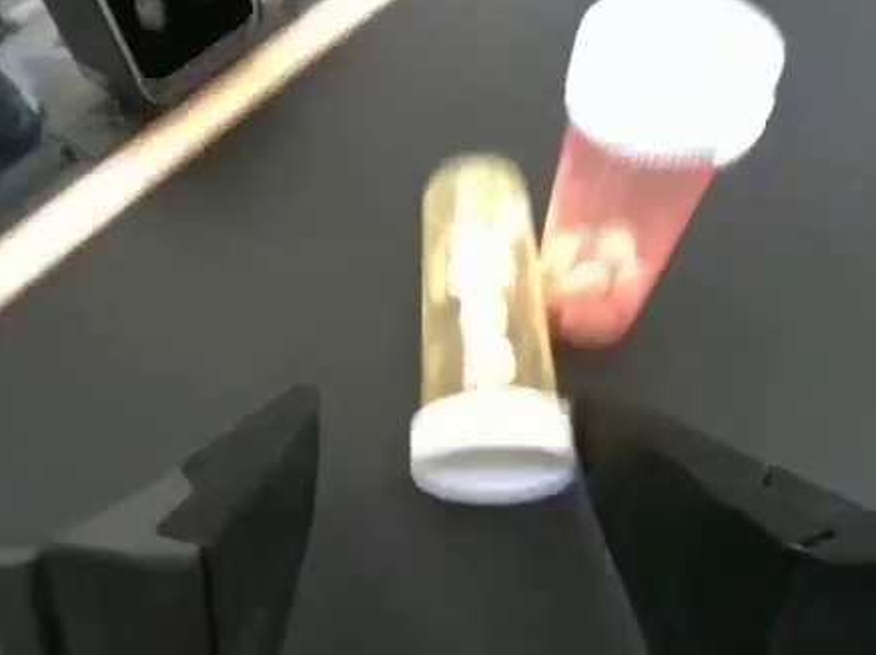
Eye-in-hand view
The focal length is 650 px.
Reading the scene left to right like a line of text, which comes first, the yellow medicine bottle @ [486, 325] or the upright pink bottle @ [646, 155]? the yellow medicine bottle
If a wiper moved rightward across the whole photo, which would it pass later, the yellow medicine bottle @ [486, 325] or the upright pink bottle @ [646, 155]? the upright pink bottle
